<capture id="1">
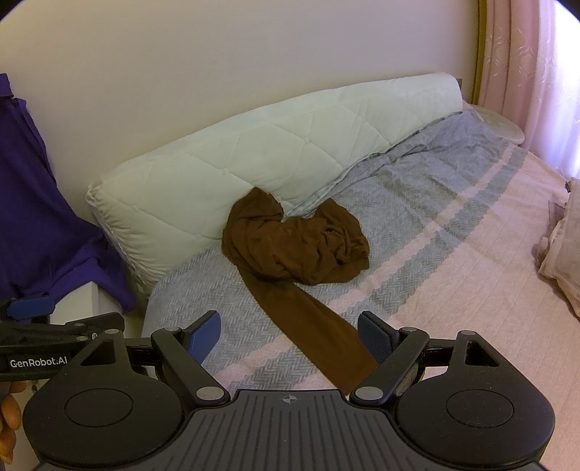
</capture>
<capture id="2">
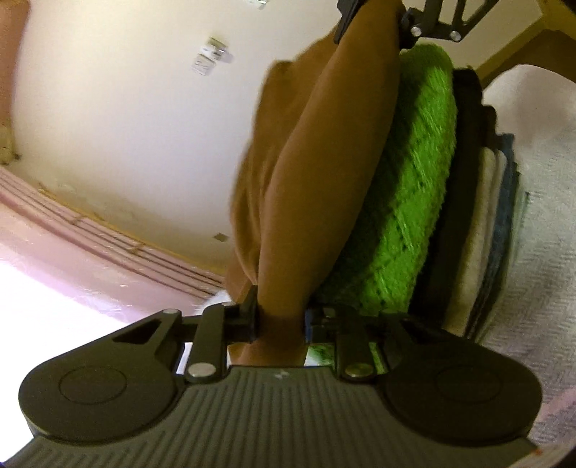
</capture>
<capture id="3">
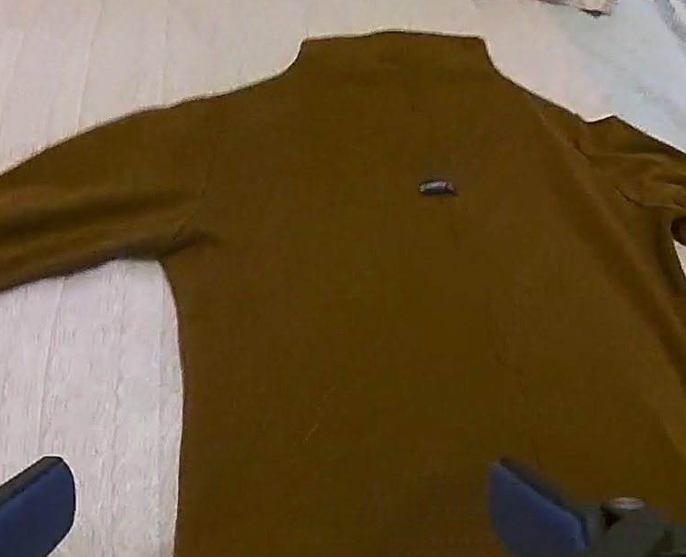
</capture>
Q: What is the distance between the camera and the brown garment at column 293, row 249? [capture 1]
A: Approximately 23.2 inches
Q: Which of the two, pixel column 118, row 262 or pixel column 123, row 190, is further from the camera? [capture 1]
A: Pixel column 118, row 262
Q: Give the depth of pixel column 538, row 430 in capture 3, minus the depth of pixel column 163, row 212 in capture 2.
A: -48.8 inches
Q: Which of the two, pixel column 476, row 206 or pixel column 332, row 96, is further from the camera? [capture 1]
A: Pixel column 332, row 96
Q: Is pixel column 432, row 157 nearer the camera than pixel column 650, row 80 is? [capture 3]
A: Yes
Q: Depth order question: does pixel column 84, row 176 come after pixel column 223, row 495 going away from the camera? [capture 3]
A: Yes
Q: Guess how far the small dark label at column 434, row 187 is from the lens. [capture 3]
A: Approximately 21.2 inches
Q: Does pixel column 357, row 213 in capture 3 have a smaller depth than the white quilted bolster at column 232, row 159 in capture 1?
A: Yes
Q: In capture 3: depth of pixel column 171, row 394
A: Approximately 15.7 inches
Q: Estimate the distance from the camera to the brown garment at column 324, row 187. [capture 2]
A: Approximately 4.4 inches
